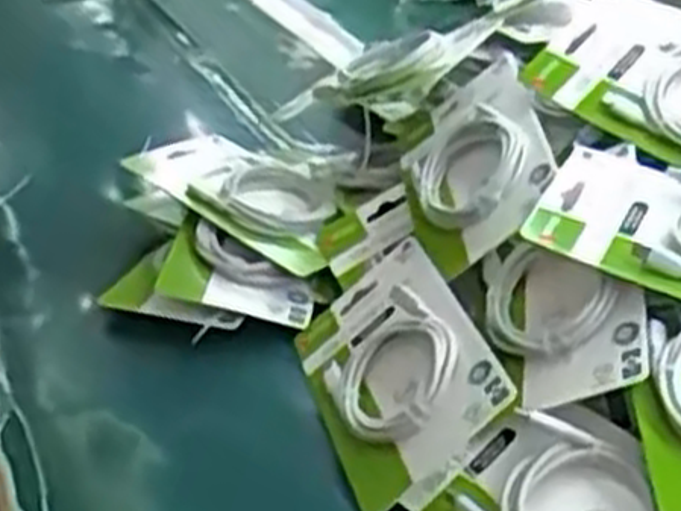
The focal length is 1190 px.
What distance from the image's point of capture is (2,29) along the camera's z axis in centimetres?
163.7

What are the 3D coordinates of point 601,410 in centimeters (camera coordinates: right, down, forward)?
(13.3, 7.9, 60.7)

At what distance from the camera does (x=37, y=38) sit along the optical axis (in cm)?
157.4

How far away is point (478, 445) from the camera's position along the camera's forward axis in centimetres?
61.7

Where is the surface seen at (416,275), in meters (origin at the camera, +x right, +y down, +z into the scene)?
(0.045, 0.012, 0.706)

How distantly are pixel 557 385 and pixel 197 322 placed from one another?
0.811 feet

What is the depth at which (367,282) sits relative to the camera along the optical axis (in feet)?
2.40

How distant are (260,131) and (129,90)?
1.149 feet

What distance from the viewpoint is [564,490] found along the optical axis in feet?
1.90

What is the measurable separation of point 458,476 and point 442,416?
1.25 inches

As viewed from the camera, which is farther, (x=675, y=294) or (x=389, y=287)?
(x=389, y=287)

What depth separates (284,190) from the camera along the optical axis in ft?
2.79

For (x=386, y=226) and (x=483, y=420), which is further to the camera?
(x=386, y=226)

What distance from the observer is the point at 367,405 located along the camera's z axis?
0.66 m

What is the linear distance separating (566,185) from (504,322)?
0.309ft

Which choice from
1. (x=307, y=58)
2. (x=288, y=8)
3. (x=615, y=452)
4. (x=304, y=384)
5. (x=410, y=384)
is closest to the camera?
(x=615, y=452)

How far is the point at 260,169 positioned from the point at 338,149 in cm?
17.0

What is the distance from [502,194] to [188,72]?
0.59m

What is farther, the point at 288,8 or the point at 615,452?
the point at 288,8

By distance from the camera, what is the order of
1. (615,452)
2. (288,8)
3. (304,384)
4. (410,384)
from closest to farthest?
1. (615,452)
2. (410,384)
3. (304,384)
4. (288,8)

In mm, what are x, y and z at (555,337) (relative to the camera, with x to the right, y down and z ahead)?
(113, 43, 622)

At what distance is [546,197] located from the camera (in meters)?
0.67

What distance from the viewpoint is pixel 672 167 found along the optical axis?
0.69 m
